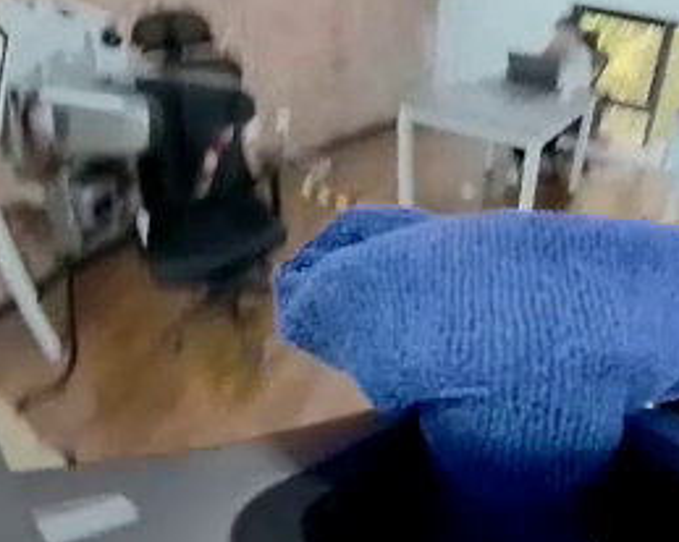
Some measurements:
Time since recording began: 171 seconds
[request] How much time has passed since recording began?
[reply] 171 seconds
[request] Estimate how far from the lens the point at <391, 119> is. [metres] A rough figure will do. Number only.
[reply] 3.8
[request] Is the bunched cloth at <525, 339> farther from the camera than the point at <520, 43>, or is it the other way around?
[reply] point at <520, 43>
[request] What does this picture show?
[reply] A blurry view of an office-like room with a blue cloth held up close to the camera, a black office chair, and a person sitting at a table in the background.
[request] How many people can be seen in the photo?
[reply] One
[request] How far is the point at <305, 239> from where the picture was taken? [metres] A rough figure will do. Number only.
[reply] 2.4
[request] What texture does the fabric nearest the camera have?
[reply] It has a ribbed, fuzzy texture with fine lines running along it.
